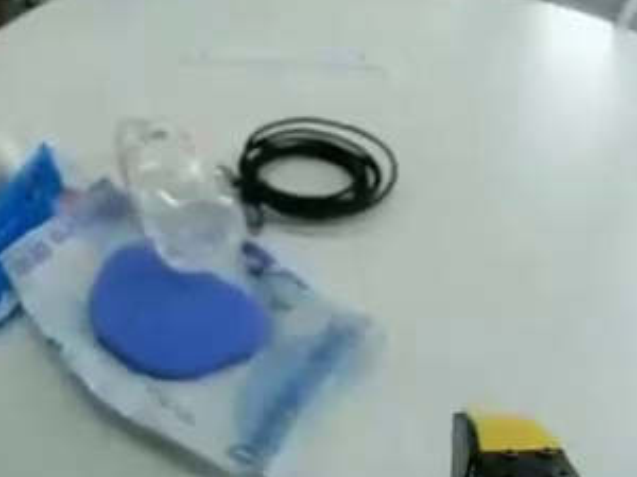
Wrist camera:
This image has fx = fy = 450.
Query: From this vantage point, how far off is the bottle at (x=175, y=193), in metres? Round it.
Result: approximately 0.24 metres
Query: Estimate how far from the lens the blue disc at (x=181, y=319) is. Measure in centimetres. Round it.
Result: approximately 23 centimetres
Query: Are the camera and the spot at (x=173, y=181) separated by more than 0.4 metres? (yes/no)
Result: no
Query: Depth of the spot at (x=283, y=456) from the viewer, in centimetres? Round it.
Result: approximately 17 centimetres
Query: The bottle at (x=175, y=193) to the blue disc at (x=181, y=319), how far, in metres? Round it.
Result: approximately 0.07 metres
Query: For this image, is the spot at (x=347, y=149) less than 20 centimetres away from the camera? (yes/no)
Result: no
